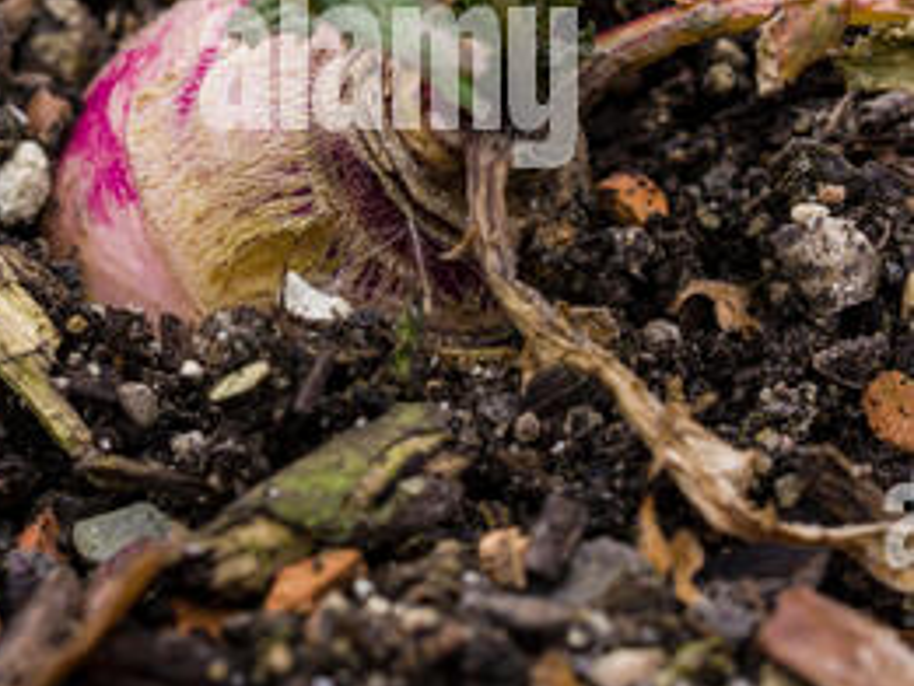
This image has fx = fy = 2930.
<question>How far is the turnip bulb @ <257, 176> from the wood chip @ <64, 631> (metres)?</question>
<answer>0.069 m or so.</answer>
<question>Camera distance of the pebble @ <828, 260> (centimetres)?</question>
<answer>I'd say 38.0 cm.</answer>
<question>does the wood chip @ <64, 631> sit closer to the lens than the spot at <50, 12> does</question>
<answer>Yes</answer>
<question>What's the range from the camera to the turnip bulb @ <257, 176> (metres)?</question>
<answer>0.380 m, roughly.</answer>
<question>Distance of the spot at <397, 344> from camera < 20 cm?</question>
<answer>No</answer>
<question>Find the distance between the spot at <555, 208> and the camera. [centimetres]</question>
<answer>Depth: 38.6 cm.</answer>
